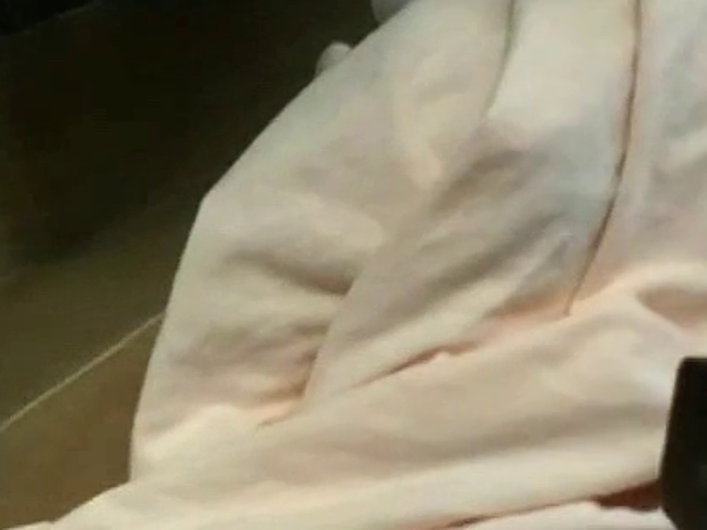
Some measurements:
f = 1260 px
pixel 26,477 z distance from camera = 34.7 cm
pixel 515,7–the peach shirt at 522,268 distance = 7.7 cm
depth reading for the peach shirt at 522,268 = 35.3 cm
